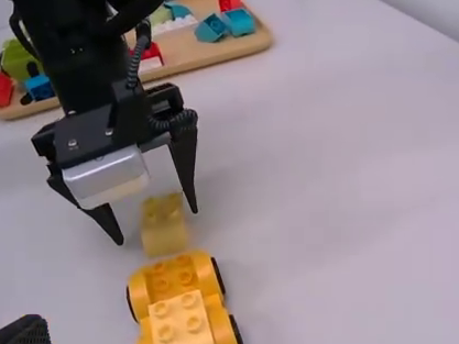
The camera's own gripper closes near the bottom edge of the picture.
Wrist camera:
how far do the fingers have to go forward to get to the studded yellow brick at (163, 228)
Give it in centimeters. Tell me briefly.
Looks like 21.0 centimetres.
gripper to the studded yellow brick at (163, 228): go left or go right? Tell me briefly.
From what I can see, left.
